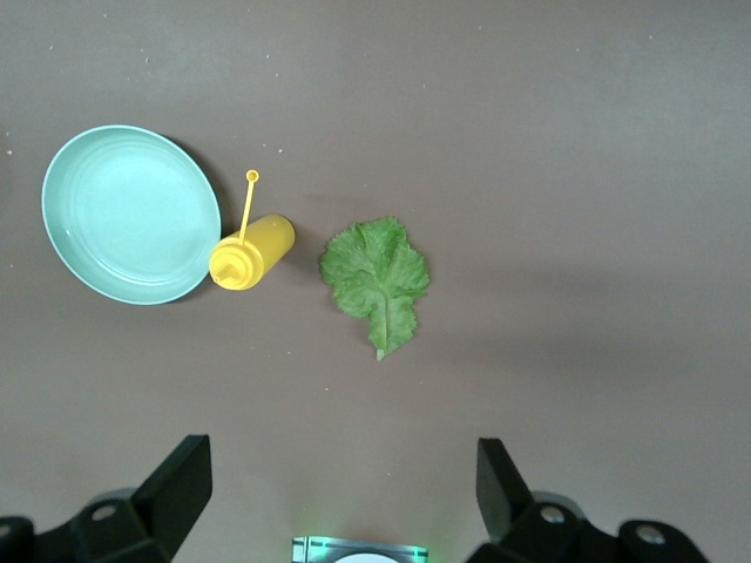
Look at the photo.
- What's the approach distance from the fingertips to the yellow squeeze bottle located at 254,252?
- 23.4 cm
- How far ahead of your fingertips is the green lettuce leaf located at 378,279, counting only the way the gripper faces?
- 36.6 cm
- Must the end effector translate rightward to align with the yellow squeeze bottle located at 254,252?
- no
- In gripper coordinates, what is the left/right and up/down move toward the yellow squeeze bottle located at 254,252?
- left by 9.4 cm / up by 6.0 cm
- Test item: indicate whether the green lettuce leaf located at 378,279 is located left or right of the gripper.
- right
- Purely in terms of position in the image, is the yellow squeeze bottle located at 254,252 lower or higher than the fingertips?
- higher
